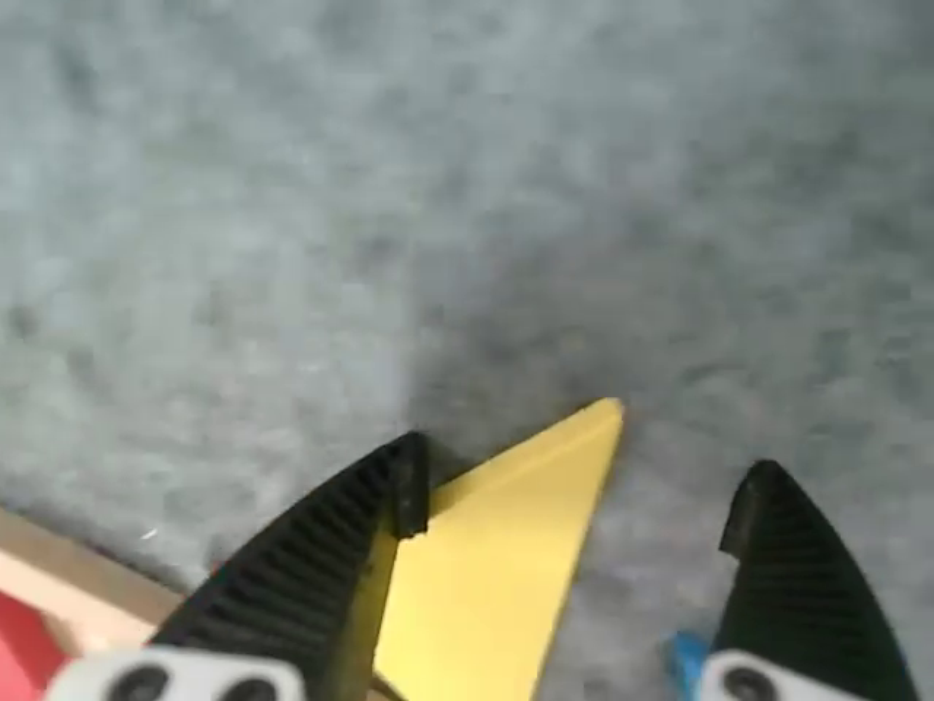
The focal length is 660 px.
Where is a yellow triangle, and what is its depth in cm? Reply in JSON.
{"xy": [477, 592], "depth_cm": 12.4}
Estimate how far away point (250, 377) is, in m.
0.113
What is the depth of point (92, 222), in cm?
10.3
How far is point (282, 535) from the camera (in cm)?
9.5
